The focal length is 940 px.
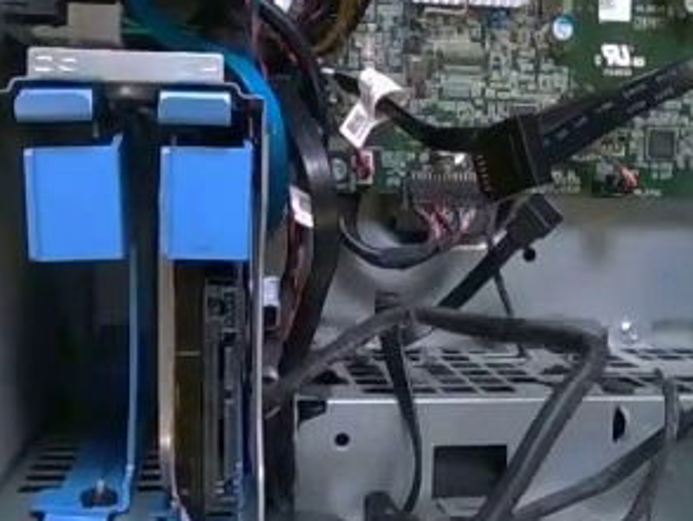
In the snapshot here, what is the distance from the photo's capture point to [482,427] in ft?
0.953

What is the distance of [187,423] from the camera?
22.4cm

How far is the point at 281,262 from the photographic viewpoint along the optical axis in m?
0.276

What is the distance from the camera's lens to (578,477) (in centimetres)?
29.3

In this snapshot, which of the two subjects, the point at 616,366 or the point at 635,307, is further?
the point at 635,307

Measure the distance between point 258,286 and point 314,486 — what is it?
8.5 cm

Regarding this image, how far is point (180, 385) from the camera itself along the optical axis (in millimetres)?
223

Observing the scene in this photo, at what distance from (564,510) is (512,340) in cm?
9.2

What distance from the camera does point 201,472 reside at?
226 mm

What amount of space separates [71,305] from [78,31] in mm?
127

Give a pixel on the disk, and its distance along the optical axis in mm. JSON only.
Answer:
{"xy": [194, 387], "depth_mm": 223}

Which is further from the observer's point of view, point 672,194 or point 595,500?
point 672,194

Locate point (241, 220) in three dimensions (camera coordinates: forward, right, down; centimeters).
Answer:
(21.7, -2.5, -0.9)

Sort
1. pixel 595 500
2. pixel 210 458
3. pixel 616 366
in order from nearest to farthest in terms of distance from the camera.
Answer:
pixel 210 458, pixel 595 500, pixel 616 366

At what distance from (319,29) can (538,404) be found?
0.135 metres

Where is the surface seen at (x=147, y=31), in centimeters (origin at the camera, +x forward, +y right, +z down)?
(26.9, -5.8, -6.6)

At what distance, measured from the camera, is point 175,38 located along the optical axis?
0.270 meters

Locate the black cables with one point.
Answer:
[562,411]

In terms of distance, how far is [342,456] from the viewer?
28.4cm
